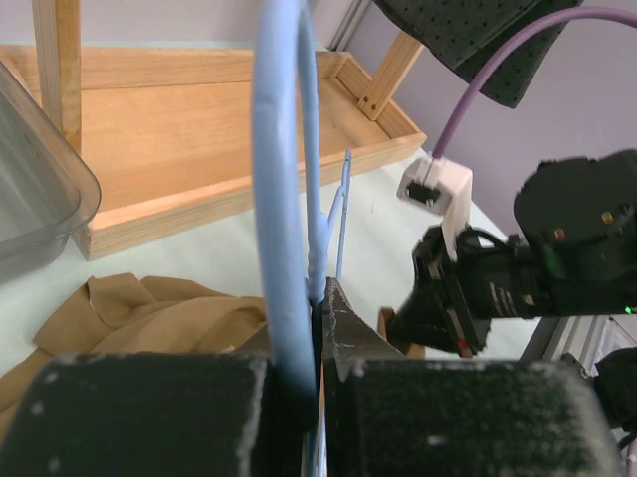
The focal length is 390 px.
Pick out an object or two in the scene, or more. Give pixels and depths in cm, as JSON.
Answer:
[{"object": "skirt", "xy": [159, 313], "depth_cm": 27.8}, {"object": "blue hook", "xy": [285, 189], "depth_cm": 5.3}]

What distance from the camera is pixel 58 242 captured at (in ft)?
1.020

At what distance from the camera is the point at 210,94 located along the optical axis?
1.855ft

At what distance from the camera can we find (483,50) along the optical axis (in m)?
0.487

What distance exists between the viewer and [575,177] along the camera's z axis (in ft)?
0.717

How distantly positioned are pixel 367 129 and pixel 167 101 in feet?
1.151

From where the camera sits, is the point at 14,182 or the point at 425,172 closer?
the point at 425,172

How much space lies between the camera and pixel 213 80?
1.898 feet

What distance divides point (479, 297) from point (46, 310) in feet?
1.134

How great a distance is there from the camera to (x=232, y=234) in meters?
0.448

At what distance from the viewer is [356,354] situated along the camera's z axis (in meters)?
0.079

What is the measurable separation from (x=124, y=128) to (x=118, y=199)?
10.9cm

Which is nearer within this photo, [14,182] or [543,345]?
[14,182]

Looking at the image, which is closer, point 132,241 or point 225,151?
point 132,241

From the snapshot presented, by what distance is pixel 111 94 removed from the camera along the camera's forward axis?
479 millimetres

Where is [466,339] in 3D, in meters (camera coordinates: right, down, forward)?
(0.114, 0.077, 0.306)

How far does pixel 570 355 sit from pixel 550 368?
69.9 centimetres

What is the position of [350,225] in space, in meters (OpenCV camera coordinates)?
(0.041, -0.023, 0.550)
